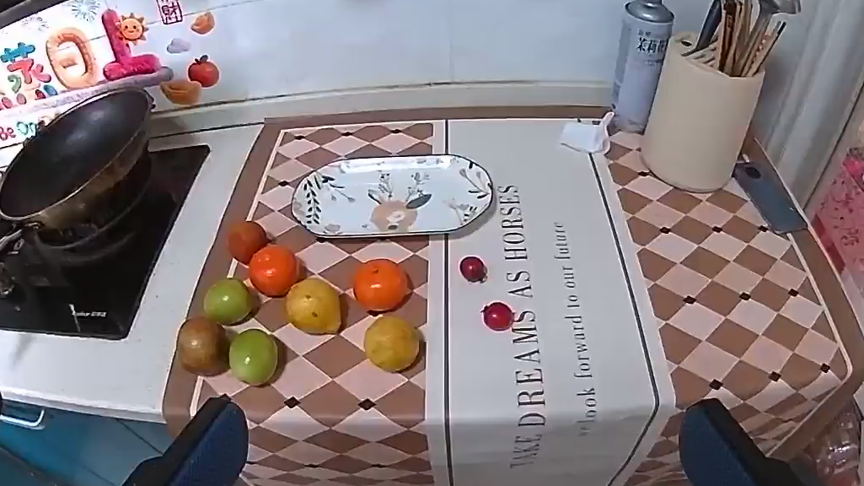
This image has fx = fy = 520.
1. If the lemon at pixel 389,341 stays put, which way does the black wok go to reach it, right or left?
Right
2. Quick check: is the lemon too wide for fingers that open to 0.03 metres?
Yes
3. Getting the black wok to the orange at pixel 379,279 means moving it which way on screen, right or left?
Right
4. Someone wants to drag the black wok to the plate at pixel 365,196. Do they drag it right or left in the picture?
Right
